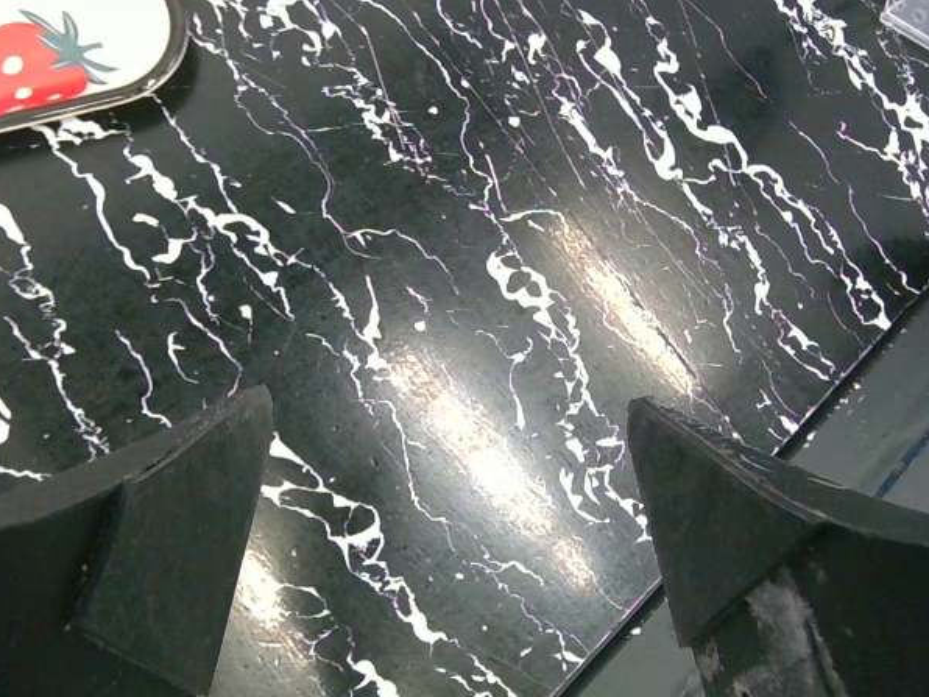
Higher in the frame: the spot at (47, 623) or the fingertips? The fingertips
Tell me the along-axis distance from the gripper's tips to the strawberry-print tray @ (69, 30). Approx. 23.1 centimeters
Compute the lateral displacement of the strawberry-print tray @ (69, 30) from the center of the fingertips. Left: 19.9 centimeters
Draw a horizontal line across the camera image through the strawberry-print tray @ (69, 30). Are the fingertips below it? Yes
